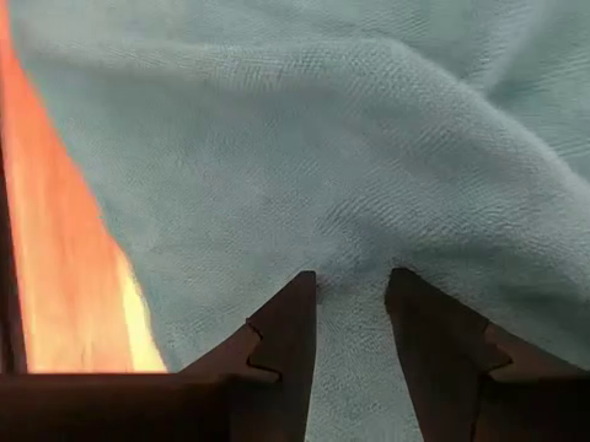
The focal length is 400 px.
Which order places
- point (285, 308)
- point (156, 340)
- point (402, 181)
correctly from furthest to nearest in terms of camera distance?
point (156, 340), point (402, 181), point (285, 308)

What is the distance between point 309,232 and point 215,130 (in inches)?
1.69

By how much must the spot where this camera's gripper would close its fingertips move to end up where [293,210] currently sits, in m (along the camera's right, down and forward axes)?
(-0.018, -0.021, 0.004)

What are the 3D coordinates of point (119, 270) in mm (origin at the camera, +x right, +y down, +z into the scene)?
(-58, 16, 135)

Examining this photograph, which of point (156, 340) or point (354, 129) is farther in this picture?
point (156, 340)

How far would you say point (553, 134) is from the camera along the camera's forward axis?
92 millimetres

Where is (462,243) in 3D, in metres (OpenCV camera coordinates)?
(0.040, 0.005, 0.093)

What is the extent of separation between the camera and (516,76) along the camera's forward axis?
94 mm

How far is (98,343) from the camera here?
137 millimetres

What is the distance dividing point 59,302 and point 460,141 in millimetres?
140

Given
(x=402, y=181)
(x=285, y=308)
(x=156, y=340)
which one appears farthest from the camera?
(x=156, y=340)

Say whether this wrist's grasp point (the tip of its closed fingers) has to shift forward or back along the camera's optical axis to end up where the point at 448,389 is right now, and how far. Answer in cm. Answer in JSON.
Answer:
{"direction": "back", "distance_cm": 4.0}

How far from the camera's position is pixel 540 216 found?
8.7cm

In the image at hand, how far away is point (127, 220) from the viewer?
0.443ft

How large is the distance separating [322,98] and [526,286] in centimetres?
6.8

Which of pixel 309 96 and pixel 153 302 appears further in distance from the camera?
pixel 153 302

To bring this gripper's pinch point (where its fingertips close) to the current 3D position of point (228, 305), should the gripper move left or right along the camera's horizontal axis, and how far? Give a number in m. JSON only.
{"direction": "left", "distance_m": 0.037}

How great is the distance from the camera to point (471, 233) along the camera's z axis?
0.091m

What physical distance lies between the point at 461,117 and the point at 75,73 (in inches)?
4.96

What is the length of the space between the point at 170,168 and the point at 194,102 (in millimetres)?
22

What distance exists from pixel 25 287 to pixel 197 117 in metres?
0.092

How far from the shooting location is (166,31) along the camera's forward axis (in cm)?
12.7

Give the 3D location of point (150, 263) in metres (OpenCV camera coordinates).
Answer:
(-0.046, 0.014, 0.131)

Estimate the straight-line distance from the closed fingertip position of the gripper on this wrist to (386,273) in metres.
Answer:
0.010

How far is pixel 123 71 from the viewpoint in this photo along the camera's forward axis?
0.131m

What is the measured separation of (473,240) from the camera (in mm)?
91

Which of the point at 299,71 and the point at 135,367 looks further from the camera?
the point at 135,367
